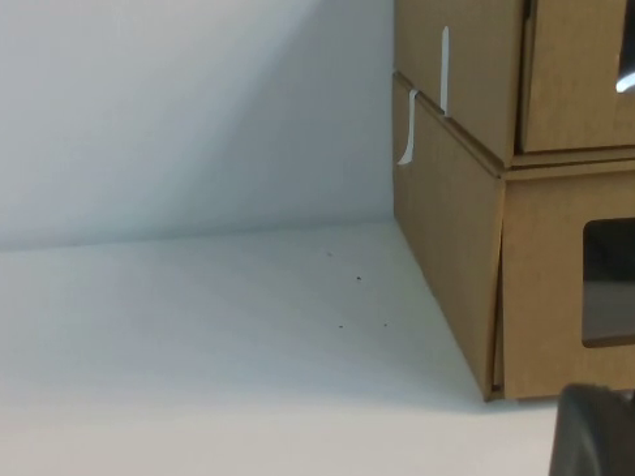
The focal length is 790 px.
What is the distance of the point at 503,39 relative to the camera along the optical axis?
366 millimetres

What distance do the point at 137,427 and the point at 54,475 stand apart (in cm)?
5.0

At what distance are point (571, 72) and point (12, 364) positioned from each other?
361 mm

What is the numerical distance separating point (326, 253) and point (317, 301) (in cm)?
9.1

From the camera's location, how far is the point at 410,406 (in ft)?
1.383

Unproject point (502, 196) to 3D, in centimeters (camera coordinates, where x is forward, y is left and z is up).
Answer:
(37.6, -8.7, 2.0)

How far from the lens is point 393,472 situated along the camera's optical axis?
1.204 ft

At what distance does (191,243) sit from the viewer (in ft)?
2.215

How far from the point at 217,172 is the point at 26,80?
16.4 centimetres

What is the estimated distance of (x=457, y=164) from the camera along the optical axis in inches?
18.09

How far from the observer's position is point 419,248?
1.917 feet

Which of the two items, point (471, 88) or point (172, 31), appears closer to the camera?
point (471, 88)

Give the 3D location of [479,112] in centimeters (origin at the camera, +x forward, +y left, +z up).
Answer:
(41.1, -8.3, 6.4)

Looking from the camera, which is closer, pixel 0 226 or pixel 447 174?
pixel 447 174

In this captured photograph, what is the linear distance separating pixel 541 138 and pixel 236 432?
0.207 metres

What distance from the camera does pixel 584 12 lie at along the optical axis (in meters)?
0.340

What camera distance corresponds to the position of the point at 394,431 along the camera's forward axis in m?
0.399

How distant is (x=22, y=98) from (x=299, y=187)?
233 mm

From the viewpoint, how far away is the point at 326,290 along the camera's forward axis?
1.874 ft

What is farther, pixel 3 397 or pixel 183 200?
pixel 183 200

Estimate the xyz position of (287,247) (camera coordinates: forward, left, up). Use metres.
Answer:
(0.654, 0.025, -0.008)
